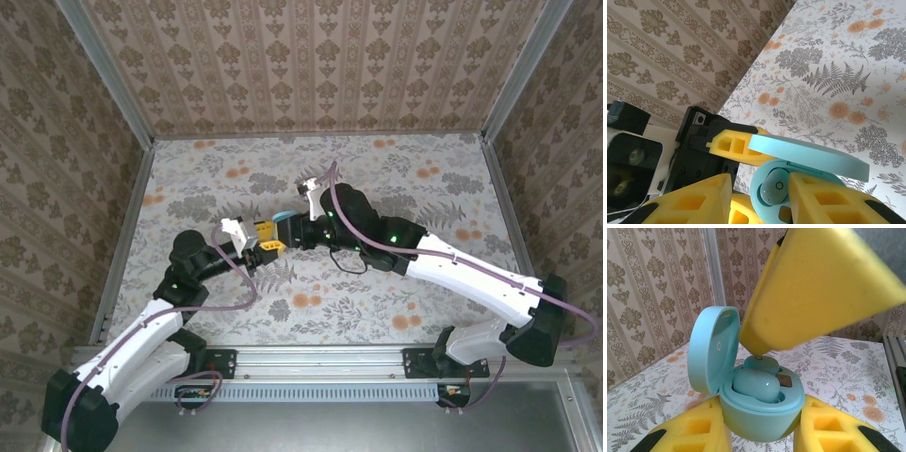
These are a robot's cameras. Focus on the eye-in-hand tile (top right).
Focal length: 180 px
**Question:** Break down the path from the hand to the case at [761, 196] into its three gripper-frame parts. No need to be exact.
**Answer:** Looks like 0.00 metres right, 0.02 metres down and 0.01 metres forward.

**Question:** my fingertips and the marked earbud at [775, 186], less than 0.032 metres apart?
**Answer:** Yep

